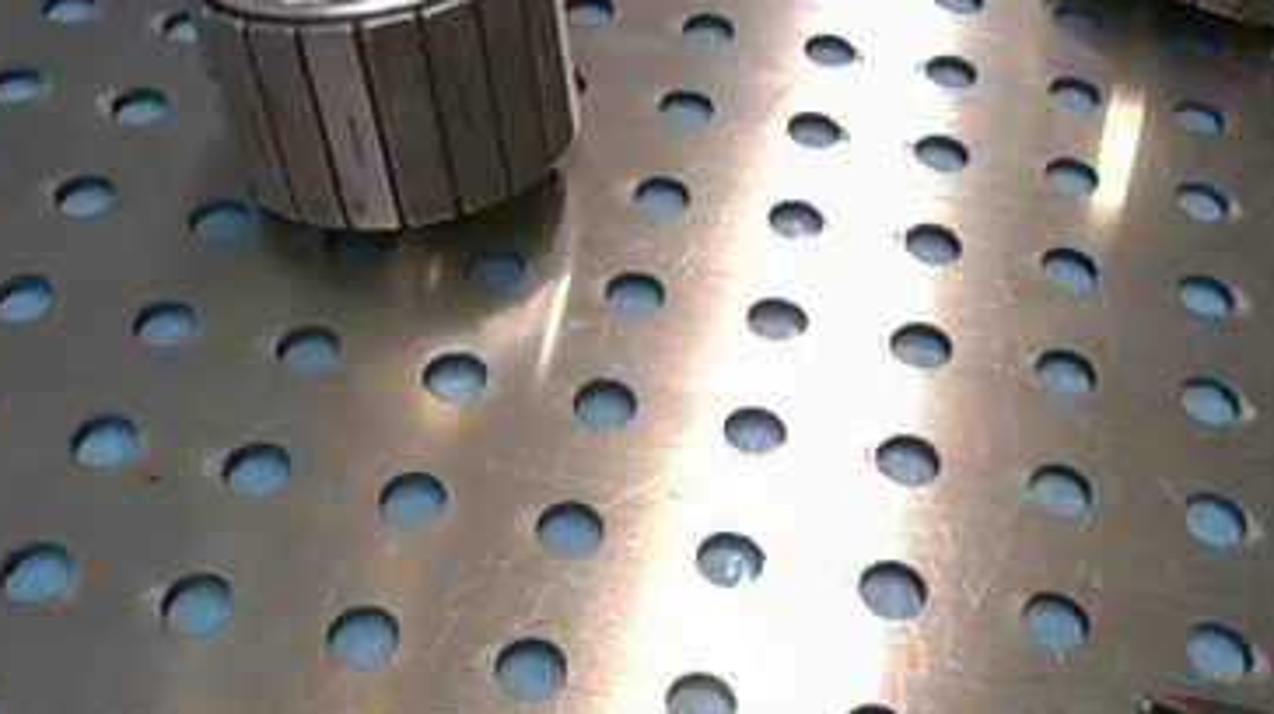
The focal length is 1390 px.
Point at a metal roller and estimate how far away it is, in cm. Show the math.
Position in the image: (383, 26)
Edge pixels: (215, 78), (561, 20)
Apparent span = √((561 - 215)² + (78 - 20)²) = 351 px
True span ≈ 3.7 cm
Depth = focal length × true span / apparent span = 1390 × 3.7 / 351 = 14.7 cm
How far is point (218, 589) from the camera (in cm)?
13.1
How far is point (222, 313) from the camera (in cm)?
15.1
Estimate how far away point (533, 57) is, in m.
0.149
